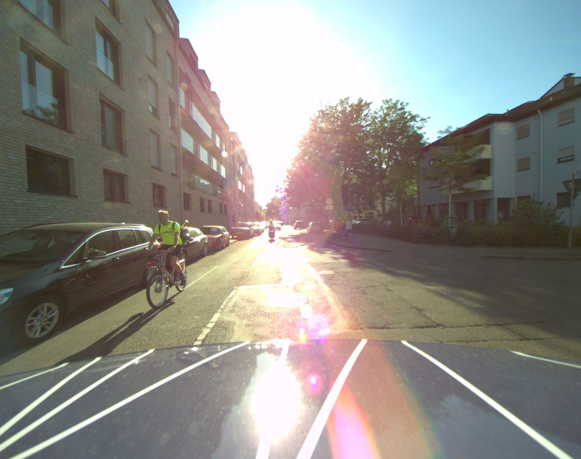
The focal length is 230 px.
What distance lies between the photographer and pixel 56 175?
745 centimetres

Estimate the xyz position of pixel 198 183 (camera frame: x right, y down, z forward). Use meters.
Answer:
(-7.76, -3.82, 18.74)

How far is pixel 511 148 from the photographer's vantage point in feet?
65.6

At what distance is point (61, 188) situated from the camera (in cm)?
729

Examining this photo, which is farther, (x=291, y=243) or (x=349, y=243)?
(x=291, y=243)

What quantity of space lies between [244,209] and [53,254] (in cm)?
3671

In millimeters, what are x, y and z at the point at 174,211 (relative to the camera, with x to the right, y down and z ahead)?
(-7460, -1171, 14308)

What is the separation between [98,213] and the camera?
8.41 meters

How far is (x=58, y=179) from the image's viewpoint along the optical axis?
7.38m

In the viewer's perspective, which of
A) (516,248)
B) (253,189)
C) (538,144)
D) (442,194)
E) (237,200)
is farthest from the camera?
(253,189)

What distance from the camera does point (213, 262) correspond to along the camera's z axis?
9878 millimetres

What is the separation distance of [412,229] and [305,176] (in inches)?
665

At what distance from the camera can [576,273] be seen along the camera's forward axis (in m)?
5.94

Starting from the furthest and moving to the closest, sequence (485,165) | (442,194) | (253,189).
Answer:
(253,189)
(442,194)
(485,165)

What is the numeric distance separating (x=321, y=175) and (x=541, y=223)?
63.0 feet

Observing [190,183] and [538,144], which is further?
[538,144]

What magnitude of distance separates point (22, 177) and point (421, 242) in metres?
15.9

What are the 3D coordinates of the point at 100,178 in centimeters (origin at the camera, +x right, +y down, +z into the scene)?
(-729, -196, 851)

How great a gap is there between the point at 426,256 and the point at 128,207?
1290 cm

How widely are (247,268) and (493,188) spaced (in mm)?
23059

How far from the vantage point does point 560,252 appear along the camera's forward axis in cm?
852

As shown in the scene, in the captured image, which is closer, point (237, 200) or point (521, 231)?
point (521, 231)

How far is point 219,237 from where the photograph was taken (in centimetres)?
1333
